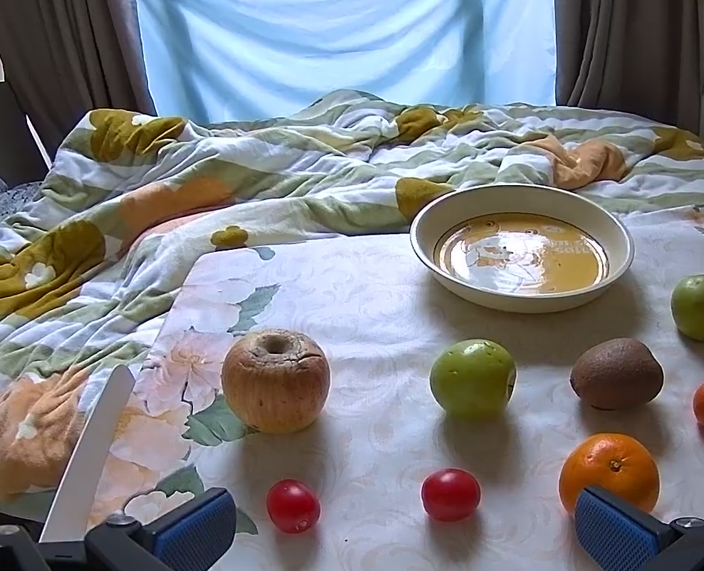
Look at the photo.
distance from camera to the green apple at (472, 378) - 12 in
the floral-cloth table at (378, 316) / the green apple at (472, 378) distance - 5 in
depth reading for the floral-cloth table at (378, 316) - 17 in
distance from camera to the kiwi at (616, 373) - 12 in
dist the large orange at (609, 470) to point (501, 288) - 8 in
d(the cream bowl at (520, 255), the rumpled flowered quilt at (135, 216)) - 32 in
